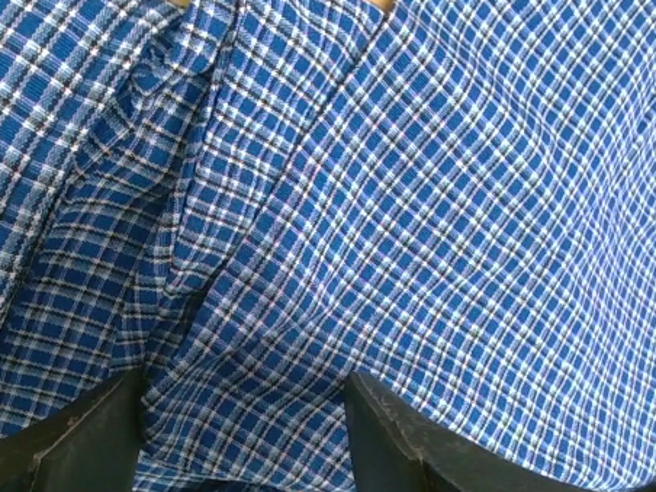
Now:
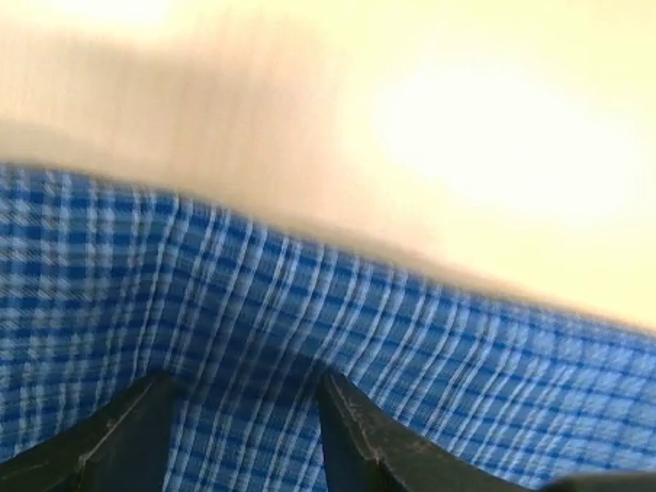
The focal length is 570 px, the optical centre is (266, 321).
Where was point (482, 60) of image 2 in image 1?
out of view
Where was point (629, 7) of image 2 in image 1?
out of view
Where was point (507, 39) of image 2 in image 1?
out of view
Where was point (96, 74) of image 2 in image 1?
out of view
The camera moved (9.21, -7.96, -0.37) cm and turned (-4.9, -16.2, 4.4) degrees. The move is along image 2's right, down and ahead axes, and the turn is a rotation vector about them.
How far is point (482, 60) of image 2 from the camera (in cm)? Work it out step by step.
Match in image 1: out of view, so can't triangulate
Depth by eye ≈ 13.3 cm
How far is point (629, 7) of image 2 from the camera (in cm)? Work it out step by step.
Match in image 1: out of view, so can't triangulate
Depth by eye ≈ 13.3 cm
